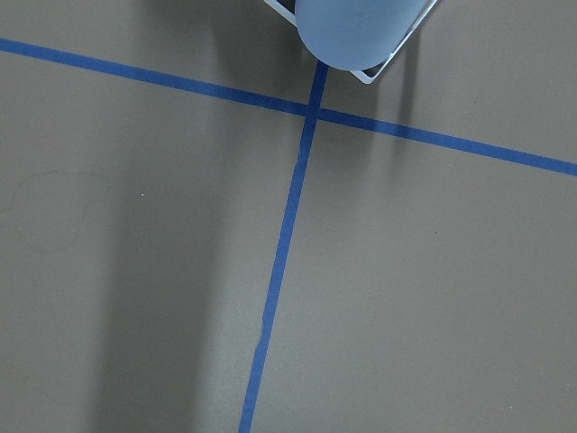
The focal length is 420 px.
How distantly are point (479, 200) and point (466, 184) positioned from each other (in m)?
0.02

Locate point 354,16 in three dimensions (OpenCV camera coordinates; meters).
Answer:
(0.038, -0.114, 0.240)

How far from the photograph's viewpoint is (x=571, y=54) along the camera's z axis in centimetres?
35.6

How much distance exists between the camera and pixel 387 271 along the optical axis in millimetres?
360

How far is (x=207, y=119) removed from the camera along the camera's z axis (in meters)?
0.35

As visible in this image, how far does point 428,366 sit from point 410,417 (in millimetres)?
48

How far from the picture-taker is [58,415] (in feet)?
1.17

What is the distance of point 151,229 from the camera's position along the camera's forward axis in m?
0.35

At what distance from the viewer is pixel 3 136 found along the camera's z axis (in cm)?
34.4

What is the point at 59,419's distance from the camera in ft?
1.17

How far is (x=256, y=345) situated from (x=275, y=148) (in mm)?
170

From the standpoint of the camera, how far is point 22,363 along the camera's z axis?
0.35 m

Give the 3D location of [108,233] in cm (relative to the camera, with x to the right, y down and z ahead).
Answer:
(-15.2, 1.5, 35.1)

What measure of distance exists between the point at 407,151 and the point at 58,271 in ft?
1.03

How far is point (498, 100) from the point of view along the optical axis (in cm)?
35.6

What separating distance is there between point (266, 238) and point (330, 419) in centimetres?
16.9

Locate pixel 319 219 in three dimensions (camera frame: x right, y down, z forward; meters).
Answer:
(0.026, 0.004, 0.356)

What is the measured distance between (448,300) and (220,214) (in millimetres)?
212
